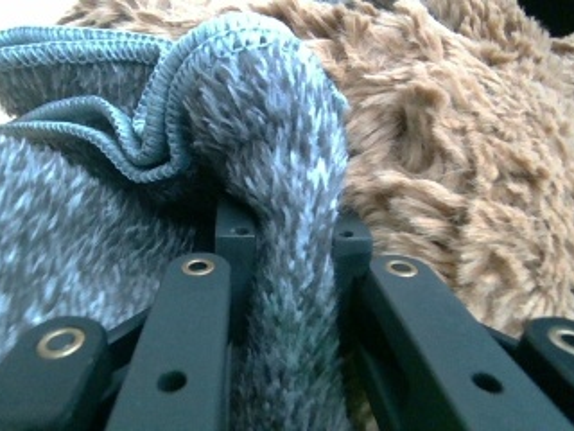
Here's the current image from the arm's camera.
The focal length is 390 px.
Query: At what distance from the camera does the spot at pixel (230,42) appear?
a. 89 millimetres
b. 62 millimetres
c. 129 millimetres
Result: a
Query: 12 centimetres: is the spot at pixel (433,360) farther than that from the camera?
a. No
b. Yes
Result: a
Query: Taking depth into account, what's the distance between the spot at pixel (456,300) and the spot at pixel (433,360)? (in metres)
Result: 0.018 metres.
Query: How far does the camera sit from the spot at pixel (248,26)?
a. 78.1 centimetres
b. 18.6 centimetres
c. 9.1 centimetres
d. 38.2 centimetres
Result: c
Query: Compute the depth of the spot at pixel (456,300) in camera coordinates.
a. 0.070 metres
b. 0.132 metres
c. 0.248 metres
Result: a
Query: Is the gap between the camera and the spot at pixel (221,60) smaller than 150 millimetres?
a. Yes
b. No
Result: a
